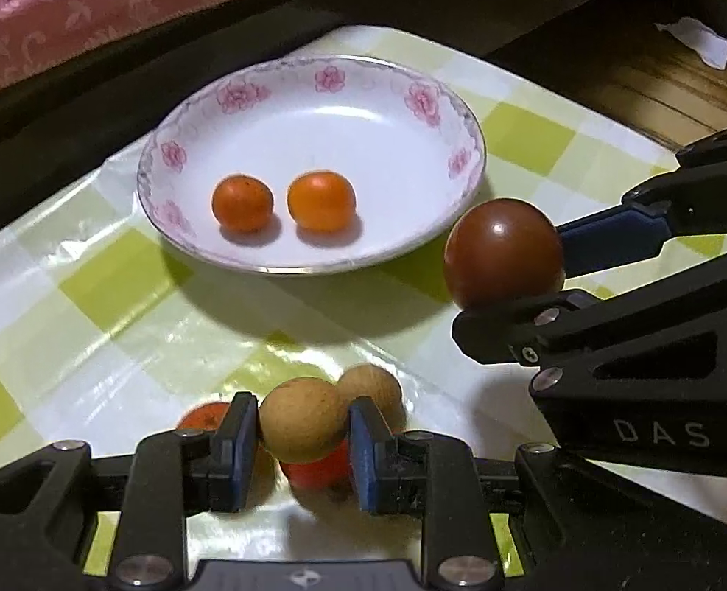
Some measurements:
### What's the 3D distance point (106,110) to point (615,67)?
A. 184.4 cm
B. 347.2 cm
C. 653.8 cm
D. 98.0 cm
D

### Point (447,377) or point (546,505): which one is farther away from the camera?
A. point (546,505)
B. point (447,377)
B

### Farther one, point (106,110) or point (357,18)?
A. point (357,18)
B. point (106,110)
A

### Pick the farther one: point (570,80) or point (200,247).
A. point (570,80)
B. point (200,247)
A

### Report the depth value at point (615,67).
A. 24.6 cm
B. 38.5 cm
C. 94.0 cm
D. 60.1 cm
C

